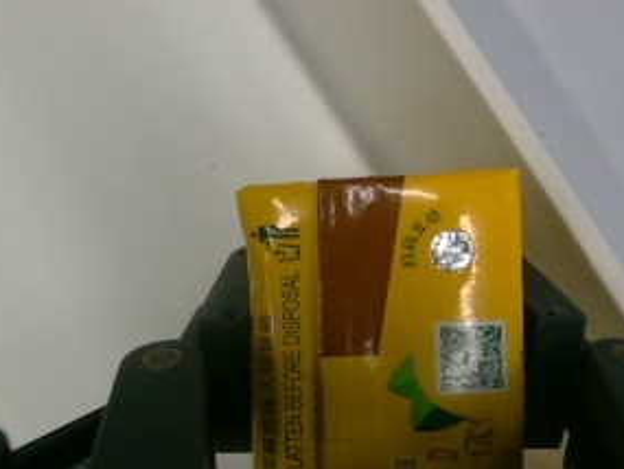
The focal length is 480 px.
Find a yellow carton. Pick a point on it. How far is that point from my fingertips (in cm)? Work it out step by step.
Where the fingertips would meet: at (380, 290), depth ≈ 11.2 cm
Yellow carton: at (384, 255), depth ≈ 7.4 cm
Ahead = object depth - fingertip depth = 7.4 - 11.2 = -3.8 cm
Right of the fingertips ≈ -0.2 cm
Down from the fingertips ≈ -0.8 cm
Total distance = √(ahead² + right² + down²) = √((-3.8)² + (-0.2)² + (-0.8)²) = 3.9 cm
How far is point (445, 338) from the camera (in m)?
0.075
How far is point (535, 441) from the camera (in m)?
0.080
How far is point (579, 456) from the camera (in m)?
0.072
